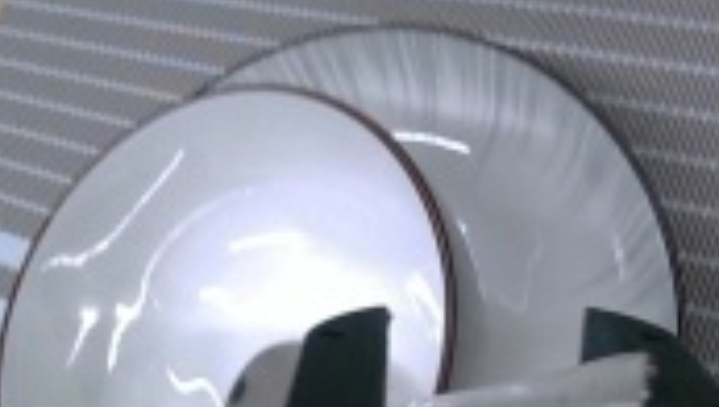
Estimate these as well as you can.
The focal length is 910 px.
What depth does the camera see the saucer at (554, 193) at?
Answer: 23.4 centimetres
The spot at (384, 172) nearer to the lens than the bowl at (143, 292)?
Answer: Yes
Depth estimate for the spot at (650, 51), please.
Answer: 25.1 centimetres
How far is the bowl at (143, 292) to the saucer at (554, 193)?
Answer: 10.7 centimetres
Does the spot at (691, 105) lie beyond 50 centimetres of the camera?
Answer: No
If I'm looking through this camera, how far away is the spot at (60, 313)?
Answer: 21.8 centimetres
